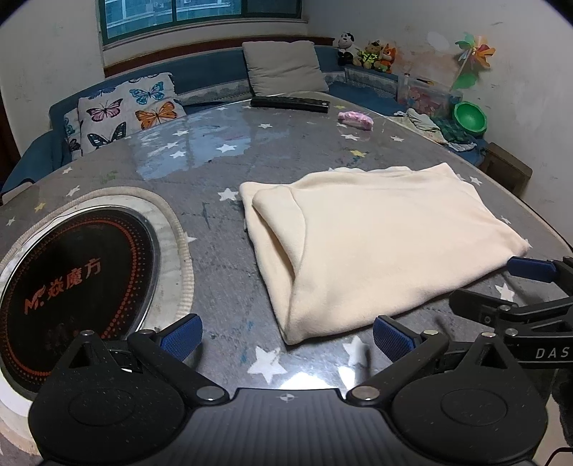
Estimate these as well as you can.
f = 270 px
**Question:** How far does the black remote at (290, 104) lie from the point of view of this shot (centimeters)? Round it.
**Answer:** It's 48cm away.

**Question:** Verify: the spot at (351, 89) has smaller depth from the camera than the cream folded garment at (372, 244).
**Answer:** no

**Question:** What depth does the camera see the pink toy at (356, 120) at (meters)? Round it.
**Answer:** That's 0.42m.

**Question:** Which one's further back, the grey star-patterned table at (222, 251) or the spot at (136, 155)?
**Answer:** The farther one is the spot at (136, 155).

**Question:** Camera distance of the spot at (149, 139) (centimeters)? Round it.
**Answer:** It's 40cm away.

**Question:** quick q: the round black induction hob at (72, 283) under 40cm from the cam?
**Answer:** yes

